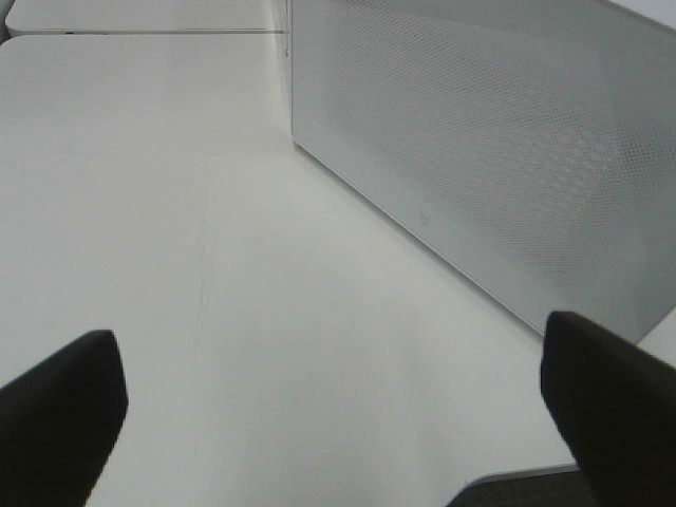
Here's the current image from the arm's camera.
Left or right: where is the white microwave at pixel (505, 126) relative to the jaws? Tell me briefly.
Right, no doubt.
vertical distance from gripper axis to the white microwave (tool frame)? Tell me briefly.
Target offset 17 mm up.
